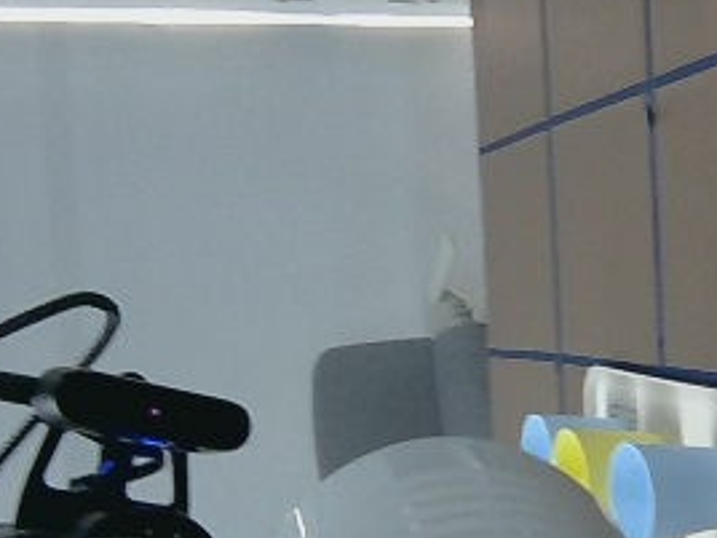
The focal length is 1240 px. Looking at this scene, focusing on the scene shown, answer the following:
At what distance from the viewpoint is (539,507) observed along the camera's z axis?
170 millimetres

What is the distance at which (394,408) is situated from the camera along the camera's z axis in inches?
87.98

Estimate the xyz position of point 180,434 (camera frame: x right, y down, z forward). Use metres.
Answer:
(-0.073, 0.068, 0.512)

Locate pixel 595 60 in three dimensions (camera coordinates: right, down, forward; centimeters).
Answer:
(21.6, -19.0, 113.8)

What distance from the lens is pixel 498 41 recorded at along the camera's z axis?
4.589 feet

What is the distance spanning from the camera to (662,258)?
1018 millimetres

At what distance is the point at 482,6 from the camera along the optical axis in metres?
1.448

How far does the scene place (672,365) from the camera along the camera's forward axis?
1006 millimetres

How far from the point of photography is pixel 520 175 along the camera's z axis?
134.7 centimetres

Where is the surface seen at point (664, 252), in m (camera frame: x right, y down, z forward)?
(0.253, -0.013, 1.017)

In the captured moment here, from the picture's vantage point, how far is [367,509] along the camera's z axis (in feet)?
0.580

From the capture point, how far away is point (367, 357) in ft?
7.420

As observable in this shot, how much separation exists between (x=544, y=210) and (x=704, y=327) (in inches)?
13.83
